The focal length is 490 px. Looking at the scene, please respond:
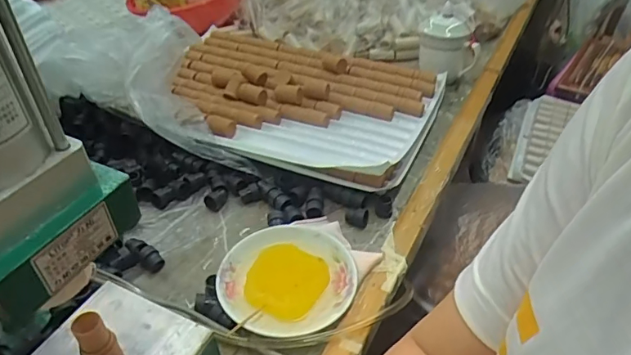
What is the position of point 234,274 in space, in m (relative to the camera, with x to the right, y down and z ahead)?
(-0.082, 0.098, 0.491)

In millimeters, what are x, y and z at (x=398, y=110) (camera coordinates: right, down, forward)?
(118, -95, 692)

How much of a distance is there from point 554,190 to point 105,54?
0.536 m

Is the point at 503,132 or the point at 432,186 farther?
the point at 503,132

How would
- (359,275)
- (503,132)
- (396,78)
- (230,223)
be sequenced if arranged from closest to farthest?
(359,275) < (230,223) < (396,78) < (503,132)

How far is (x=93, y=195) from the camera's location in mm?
284

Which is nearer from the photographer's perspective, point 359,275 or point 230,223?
point 359,275

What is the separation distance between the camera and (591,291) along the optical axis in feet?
0.678

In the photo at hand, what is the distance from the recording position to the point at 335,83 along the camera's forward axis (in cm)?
73.1

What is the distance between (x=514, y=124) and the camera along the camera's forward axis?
1.065 meters

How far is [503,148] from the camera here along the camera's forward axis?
1.032 metres

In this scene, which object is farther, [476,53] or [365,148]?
[476,53]

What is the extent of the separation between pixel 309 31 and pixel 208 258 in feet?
1.769

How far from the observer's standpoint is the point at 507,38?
3.005 ft

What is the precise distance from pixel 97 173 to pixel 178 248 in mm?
271

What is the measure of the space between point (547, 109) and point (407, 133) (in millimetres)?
582

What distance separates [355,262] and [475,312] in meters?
0.210

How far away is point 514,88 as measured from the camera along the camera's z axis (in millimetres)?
1665

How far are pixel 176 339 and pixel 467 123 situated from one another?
0.500 meters

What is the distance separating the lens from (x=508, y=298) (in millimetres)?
269

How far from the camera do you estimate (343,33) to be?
2.979 ft

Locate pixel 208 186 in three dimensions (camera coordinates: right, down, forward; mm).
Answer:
(-134, 11, 610)

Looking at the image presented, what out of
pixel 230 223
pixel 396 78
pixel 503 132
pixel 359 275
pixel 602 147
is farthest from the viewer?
pixel 503 132
